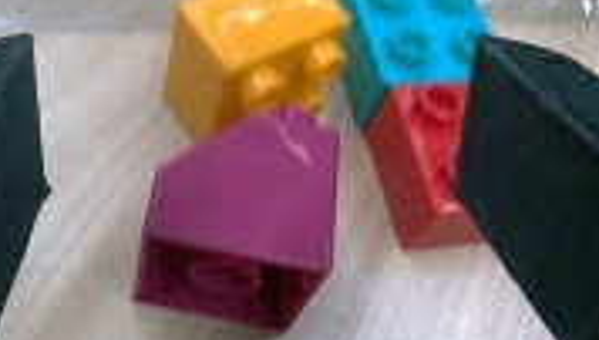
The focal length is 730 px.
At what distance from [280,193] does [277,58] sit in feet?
0.103

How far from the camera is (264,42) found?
0.144 meters

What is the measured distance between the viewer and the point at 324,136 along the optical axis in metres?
0.136

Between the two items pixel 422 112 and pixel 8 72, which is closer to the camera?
pixel 8 72

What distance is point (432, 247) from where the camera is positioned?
0.546ft

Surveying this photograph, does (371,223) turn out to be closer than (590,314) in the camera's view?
No

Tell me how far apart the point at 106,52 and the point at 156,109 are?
0.020 metres

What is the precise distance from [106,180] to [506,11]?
4.88 inches

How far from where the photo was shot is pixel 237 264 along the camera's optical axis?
0.416 feet

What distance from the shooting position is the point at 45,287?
0.140 m

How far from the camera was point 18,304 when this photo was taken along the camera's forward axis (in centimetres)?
13.7

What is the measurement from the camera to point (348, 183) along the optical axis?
0.557 feet

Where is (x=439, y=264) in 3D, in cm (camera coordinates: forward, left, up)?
(16.5, -3.0, -2.0)

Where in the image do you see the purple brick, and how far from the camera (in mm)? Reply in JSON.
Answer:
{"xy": [243, 220], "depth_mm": 124}

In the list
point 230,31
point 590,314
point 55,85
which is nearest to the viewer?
point 590,314

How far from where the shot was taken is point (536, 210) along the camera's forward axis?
0.097 metres

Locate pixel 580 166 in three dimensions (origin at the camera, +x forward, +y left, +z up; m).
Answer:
(0.088, -0.032, 0.001)

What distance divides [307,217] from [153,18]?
8.0 centimetres
